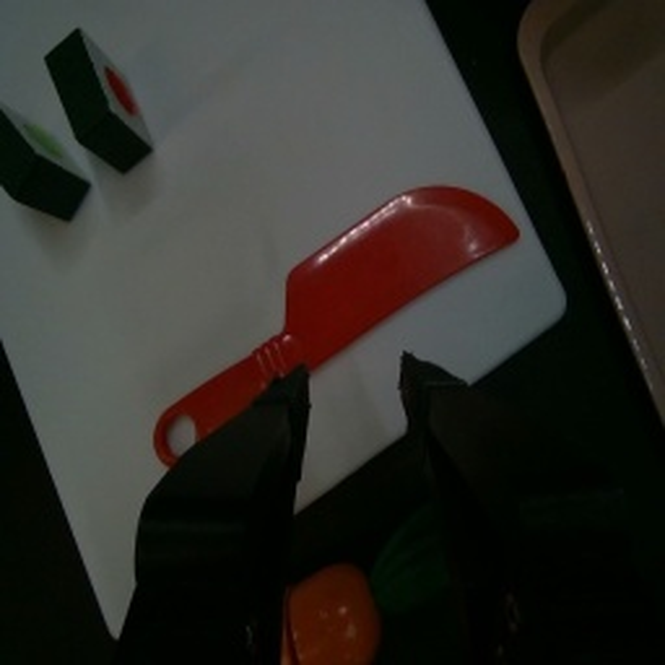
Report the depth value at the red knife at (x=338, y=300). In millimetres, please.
Somewhere near 198 mm.

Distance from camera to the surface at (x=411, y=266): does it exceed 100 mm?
Yes.

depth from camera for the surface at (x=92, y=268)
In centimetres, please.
Close to 21.8 cm.

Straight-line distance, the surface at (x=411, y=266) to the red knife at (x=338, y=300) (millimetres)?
My estimate is 37 mm.

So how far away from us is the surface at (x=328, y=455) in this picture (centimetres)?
The depth is 19.6 cm.

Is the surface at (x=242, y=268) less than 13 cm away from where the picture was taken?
No.

